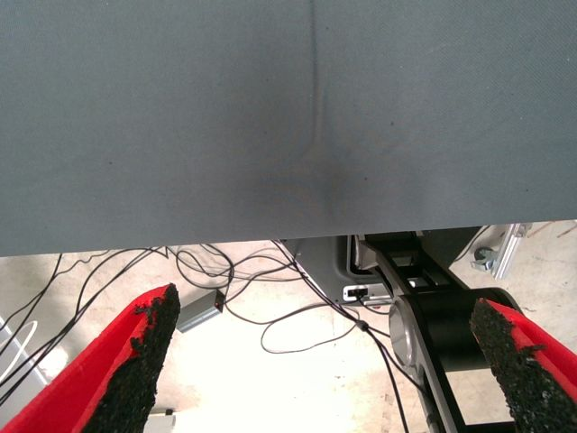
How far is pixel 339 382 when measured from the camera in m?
1.722

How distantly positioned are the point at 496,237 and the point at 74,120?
1377mm

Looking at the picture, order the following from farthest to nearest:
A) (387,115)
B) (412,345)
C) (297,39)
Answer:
1. (412,345)
2. (387,115)
3. (297,39)

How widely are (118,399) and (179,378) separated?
1.825m

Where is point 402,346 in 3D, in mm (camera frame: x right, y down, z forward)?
(167, 196, 540)

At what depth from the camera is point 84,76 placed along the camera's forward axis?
181 millimetres

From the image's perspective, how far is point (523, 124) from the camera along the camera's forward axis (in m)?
0.209

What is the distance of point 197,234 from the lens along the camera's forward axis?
0.770ft

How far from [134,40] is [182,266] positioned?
1219 millimetres

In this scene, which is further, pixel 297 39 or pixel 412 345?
pixel 412 345

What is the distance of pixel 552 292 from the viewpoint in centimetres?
143.7

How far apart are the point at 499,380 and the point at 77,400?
0.093 m

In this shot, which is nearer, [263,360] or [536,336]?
[536,336]

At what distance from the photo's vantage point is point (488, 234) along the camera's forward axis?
125.7 centimetres

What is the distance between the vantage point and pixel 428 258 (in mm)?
758

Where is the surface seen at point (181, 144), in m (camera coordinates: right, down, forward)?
(-0.065, -0.044, 0.203)

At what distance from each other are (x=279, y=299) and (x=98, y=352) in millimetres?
1386

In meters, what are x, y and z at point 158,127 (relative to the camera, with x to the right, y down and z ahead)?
(-0.077, -0.052, 0.197)

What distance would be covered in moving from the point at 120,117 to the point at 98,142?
21mm

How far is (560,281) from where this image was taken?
140.8cm

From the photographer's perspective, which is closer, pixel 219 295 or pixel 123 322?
pixel 123 322

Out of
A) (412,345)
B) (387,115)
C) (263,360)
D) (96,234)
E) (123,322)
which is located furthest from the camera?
(263,360)

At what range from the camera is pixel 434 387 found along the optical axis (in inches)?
16.98
